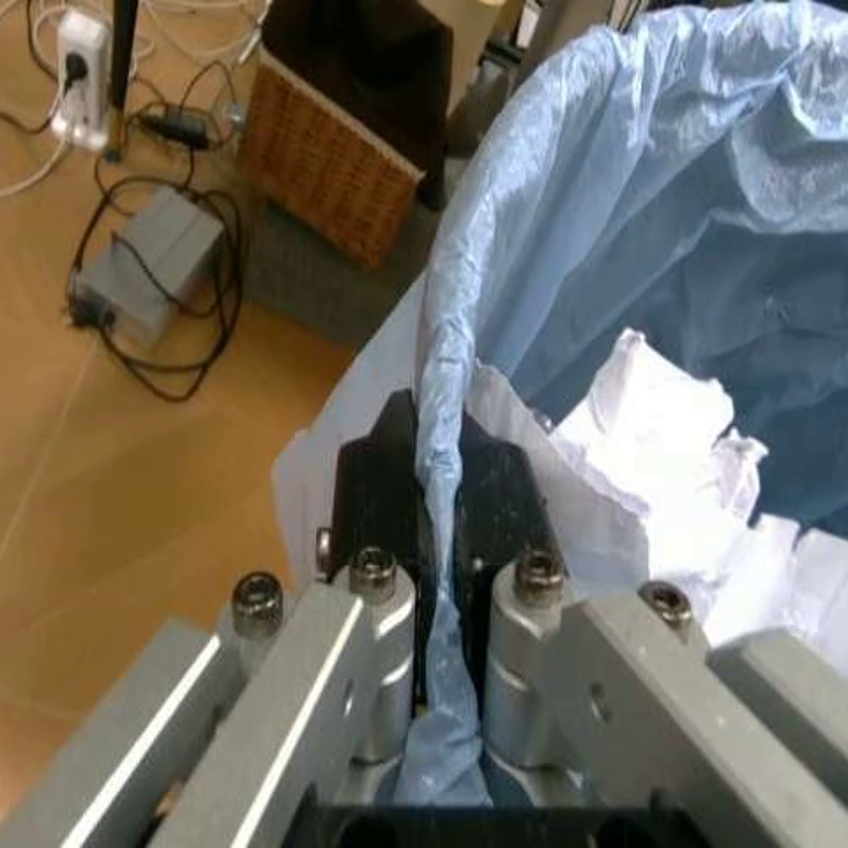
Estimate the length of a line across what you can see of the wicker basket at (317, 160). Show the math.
Actual span ~ 17.2 cm
Edges: (284, 205), (351, 117)
Span in the image = sqrt((351 - 284)**2 + (205 - 117)**2) = 111 px
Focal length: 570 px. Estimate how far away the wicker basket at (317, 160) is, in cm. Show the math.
Depth = focal length * actual span / span in the image = 570 * 17.2 / 111 = 88.3 cm
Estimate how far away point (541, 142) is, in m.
0.114
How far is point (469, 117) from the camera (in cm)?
109.8
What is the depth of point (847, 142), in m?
0.140
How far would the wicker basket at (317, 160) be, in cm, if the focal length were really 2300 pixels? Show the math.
Depth = focal length * actual span / span in the image = 2300 * 17.2 / 111 = 356.4 cm
